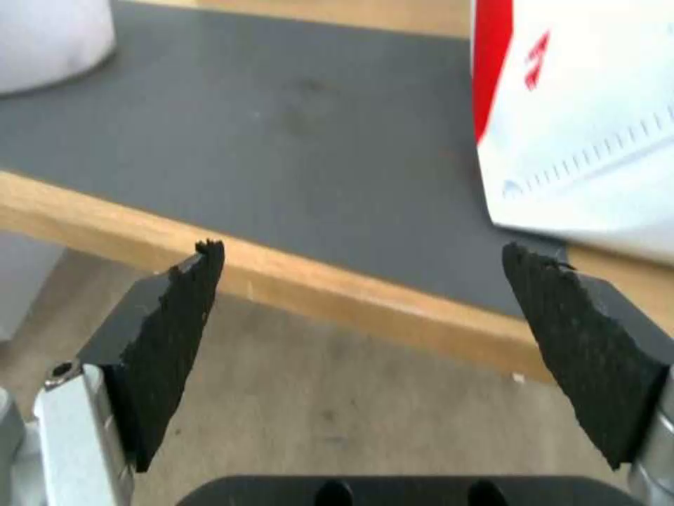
Is it the case that point (221,456) lies farther from the camera than point (388,235)?
Answer: Yes.
Is it the case that point (505,154) lies farther from the camera than point (102,169)?
Answer: No.
Is it the case that point (391,462) lies farther from the camera than point (461,253)?
Answer: Yes.
From the camera, how far is point (655,36)?
Answer: Approximately 6.4 in.
